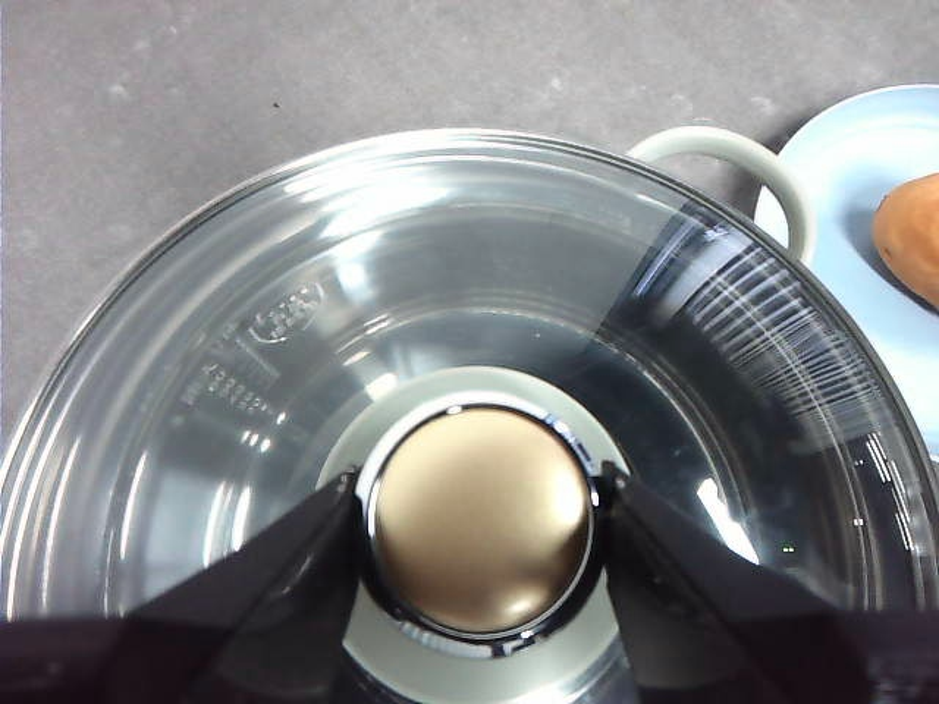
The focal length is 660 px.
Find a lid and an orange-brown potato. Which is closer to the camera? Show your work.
Lid: at (386, 275), depth: about 20.2 cm
Orange-brown potato: at (907, 213), depth: about 31.5 cm
Comparison: 20.2 < 31.5
Closer to the camera: lid
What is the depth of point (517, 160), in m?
0.195
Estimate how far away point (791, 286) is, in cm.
18.4
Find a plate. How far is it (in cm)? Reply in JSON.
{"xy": [872, 143], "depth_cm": 36.4}
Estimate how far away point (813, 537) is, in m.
0.180
